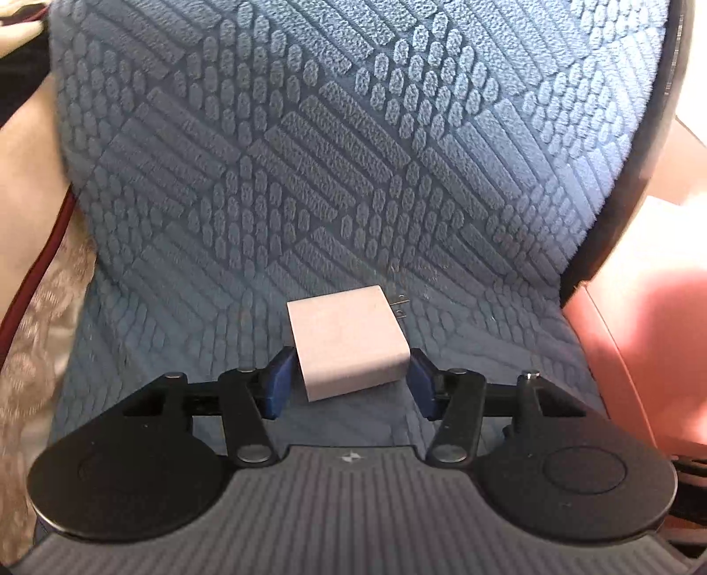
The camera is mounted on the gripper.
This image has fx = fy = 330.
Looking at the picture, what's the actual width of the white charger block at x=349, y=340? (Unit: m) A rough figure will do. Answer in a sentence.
From the image, the width of the white charger block at x=349, y=340 is estimated at 0.05 metres.

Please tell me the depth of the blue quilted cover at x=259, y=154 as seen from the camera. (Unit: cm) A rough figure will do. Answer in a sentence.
The blue quilted cover at x=259, y=154 appears at a camera distance of 16 centimetres.

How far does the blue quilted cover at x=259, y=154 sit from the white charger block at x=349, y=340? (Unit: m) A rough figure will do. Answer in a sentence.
The actual distance between the white charger block at x=349, y=340 and the blue quilted cover at x=259, y=154 is close to 0.10 metres.

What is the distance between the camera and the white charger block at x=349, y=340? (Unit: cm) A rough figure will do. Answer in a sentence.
The white charger block at x=349, y=340 sits 15 centimetres from the camera.

